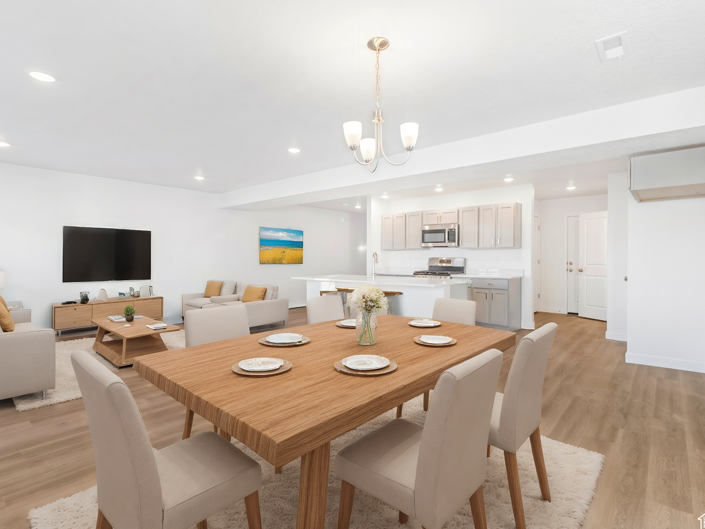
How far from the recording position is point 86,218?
5.87 m

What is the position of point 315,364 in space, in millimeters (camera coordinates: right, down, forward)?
(-170, 461, 1686)

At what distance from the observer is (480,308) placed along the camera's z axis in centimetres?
622

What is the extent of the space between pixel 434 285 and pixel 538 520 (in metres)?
3.38

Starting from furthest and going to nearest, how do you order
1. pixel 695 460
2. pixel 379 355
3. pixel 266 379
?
pixel 695 460
pixel 379 355
pixel 266 379

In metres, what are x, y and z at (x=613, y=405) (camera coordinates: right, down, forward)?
(2.13, 1.15, 2.95)

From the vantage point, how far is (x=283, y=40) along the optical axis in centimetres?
215

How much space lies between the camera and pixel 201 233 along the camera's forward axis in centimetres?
720

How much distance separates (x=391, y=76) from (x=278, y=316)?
4.38 metres

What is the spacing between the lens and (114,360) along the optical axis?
4031 mm

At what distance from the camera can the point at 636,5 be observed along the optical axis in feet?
5.92

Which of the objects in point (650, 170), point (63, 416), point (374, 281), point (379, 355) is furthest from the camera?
point (374, 281)

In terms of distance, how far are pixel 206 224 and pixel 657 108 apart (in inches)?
273

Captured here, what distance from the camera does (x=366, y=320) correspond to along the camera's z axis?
1.99 m

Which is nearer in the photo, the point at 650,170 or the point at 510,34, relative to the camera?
the point at 510,34

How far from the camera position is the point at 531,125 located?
3.42m

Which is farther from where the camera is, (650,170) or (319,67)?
(650,170)

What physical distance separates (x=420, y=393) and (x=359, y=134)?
1634 mm

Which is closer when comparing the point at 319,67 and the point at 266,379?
the point at 266,379

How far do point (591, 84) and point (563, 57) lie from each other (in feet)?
1.74

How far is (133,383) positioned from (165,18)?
10.0 feet

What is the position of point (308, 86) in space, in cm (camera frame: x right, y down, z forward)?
(-33, -133, 272)

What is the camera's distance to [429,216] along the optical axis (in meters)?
7.20
